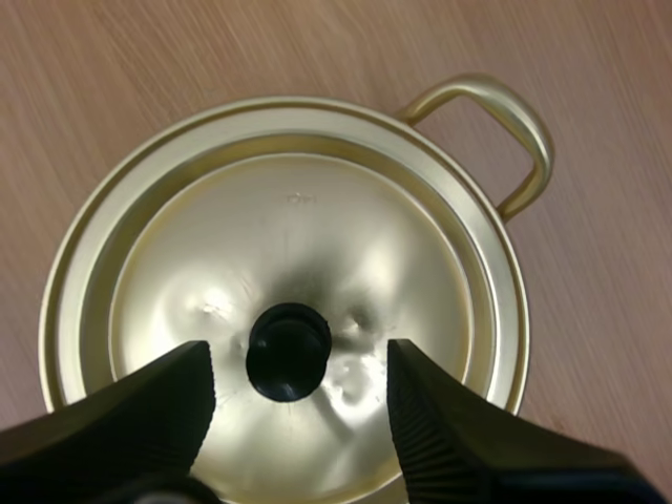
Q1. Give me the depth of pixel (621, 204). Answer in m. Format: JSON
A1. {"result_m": 0.230}

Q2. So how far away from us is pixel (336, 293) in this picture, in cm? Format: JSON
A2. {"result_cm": 14.5}

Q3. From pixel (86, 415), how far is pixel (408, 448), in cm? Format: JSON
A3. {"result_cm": 6.6}

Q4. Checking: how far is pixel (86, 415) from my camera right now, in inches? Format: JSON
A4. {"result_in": 2.9}

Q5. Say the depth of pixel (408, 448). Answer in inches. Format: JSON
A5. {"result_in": 3.6}

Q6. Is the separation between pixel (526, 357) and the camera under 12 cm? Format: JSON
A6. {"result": false}

